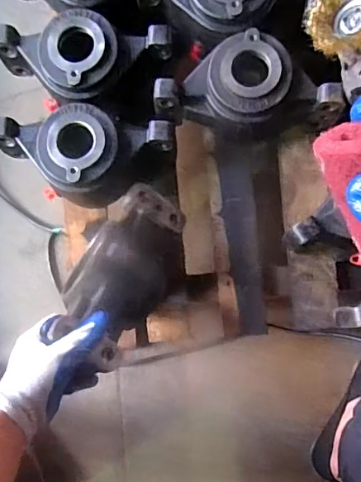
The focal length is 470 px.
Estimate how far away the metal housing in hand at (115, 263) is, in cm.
56.7
